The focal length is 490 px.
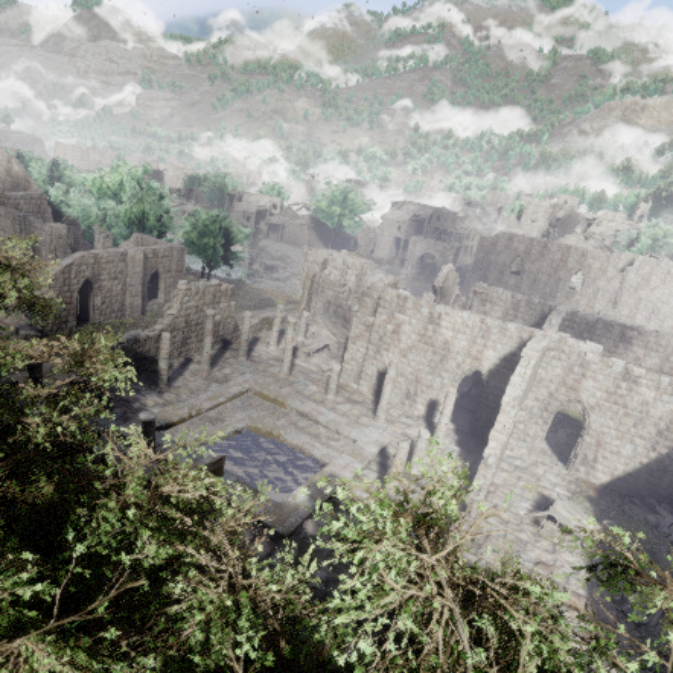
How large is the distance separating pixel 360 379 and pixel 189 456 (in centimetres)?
1366

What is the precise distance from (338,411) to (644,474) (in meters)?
15.8

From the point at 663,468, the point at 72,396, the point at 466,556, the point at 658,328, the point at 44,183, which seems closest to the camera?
the point at 72,396

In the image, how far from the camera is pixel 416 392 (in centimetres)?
2984

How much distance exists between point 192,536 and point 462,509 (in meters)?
17.8

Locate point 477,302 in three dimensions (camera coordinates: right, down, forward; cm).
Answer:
(1024, -246, 3608)

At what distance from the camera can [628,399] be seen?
24329mm

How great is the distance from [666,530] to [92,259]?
39.1 metres

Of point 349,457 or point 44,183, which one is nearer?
point 349,457

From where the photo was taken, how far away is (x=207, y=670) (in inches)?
187

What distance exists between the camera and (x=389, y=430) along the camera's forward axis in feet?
89.9

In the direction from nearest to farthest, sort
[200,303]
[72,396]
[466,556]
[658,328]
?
[72,396], [466,556], [200,303], [658,328]

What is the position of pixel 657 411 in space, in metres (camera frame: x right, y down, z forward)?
(15.29, 3.63, 23.83)

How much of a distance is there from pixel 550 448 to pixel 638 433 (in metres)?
5.30

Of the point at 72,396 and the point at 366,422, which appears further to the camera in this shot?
the point at 366,422

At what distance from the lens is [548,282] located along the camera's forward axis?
70.6 m

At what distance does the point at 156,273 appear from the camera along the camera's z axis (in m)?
43.2

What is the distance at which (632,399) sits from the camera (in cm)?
2424

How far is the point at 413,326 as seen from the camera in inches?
1147

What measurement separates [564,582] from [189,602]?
17953 millimetres

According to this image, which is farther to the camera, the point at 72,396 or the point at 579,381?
the point at 579,381

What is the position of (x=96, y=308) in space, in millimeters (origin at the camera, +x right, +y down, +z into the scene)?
(-19253, -2227, 38411)

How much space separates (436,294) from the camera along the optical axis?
4195 cm
